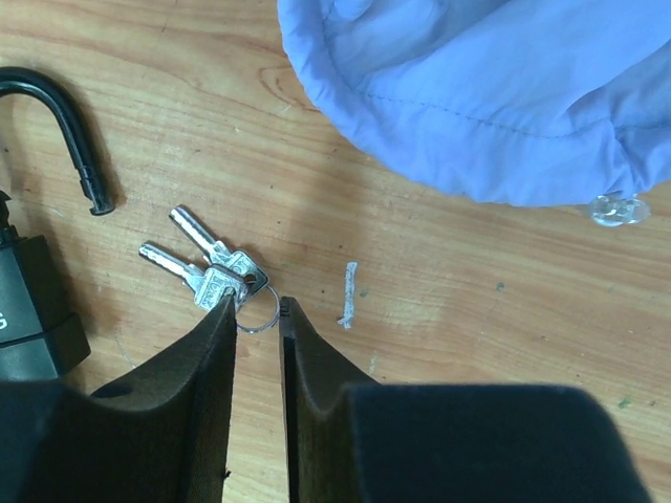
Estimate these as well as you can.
To blur out the small key @ (234,261) for privacy, which half of the image should I blur, right or left? left
Would a gripper nudging the small key @ (234,261) straight to the image's closest side edge push it left or right? left
